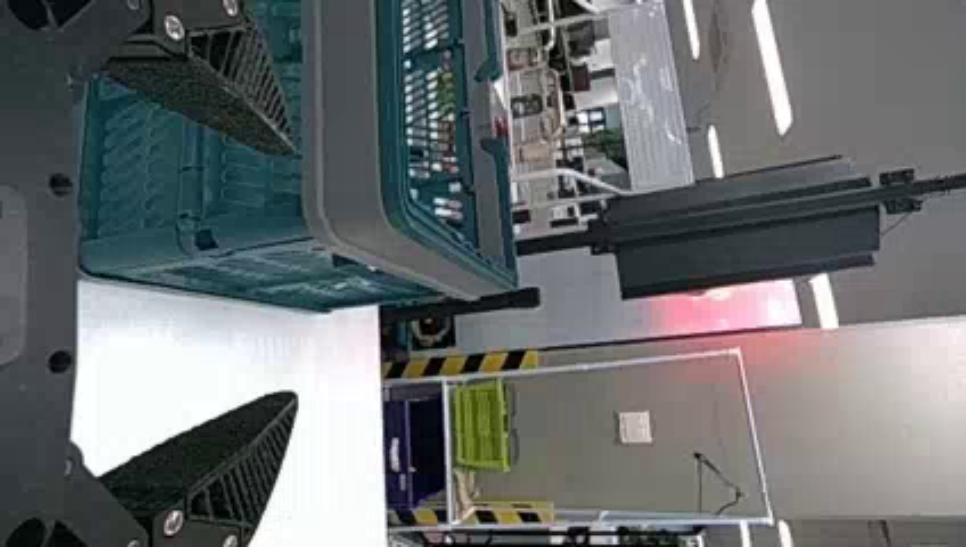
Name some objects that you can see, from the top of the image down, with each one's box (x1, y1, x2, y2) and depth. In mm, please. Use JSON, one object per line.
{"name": "teal plastic basket", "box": [80, 0, 515, 310], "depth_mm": 317}
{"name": "white table", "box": [73, 283, 387, 547], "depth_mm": 386}
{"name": "green plastic crate", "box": [453, 381, 510, 472], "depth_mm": 1896}

